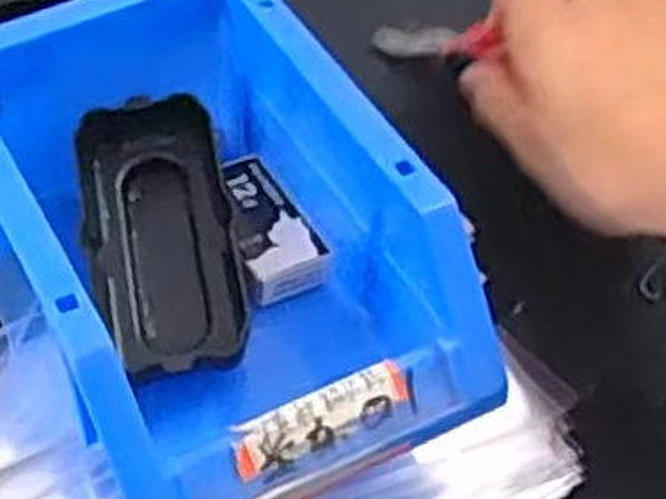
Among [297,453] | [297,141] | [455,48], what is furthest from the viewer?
[455,48]

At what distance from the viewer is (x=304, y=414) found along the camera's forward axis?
33.2 centimetres

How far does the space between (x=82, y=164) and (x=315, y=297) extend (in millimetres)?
99

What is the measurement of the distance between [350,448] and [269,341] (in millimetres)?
70

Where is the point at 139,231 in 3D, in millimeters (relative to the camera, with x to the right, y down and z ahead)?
(-72, -7, 415)

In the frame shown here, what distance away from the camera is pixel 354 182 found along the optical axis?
0.37 metres

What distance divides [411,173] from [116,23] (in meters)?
0.13

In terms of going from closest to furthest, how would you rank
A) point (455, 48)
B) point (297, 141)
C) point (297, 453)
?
point (297, 453)
point (297, 141)
point (455, 48)

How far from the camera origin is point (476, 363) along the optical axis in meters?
0.35

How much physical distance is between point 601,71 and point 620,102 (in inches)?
0.64

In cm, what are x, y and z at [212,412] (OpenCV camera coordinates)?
(-4.1, 5.6, 37.9)

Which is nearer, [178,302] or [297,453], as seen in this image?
[297,453]

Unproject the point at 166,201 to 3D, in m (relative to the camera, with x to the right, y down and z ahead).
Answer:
(-0.064, -0.018, 0.424)

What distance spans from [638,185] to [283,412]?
13.3 centimetres

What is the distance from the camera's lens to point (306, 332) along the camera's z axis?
40.2cm

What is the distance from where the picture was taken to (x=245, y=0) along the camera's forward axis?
0.40m

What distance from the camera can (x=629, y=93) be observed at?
37.6cm

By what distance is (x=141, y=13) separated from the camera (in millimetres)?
405

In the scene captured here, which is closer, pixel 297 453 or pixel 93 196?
pixel 297 453

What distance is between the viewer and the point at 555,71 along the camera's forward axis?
39.5cm

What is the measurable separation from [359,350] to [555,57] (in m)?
0.12

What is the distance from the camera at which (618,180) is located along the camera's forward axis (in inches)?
14.46

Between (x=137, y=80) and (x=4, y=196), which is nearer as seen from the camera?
(x=4, y=196)
